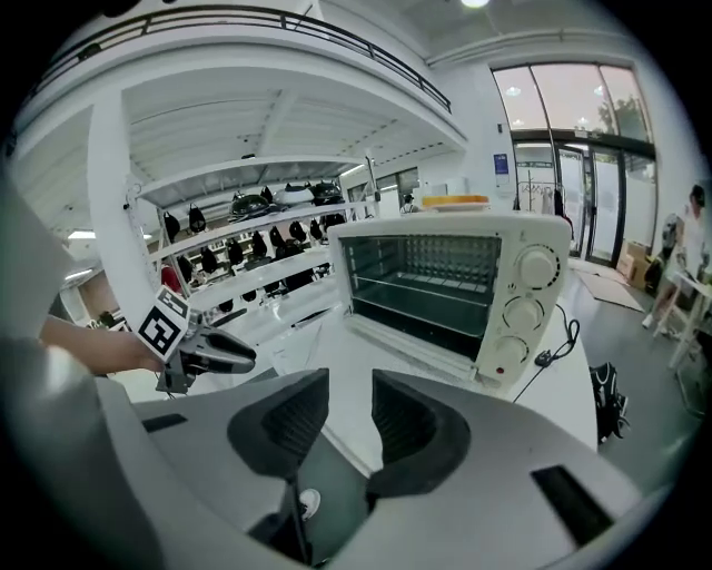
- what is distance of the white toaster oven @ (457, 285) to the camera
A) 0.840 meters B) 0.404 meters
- B
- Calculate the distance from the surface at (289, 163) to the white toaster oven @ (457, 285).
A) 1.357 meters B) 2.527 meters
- A
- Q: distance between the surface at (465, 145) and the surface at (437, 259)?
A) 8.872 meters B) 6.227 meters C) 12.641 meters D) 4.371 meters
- D
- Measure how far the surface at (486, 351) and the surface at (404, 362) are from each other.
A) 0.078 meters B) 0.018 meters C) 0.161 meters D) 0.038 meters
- C
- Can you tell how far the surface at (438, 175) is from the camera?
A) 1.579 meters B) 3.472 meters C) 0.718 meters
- B
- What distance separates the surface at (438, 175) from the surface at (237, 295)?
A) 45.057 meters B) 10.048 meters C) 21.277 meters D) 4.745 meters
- D
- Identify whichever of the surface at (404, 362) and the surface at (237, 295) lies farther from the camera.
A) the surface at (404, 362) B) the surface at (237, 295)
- B
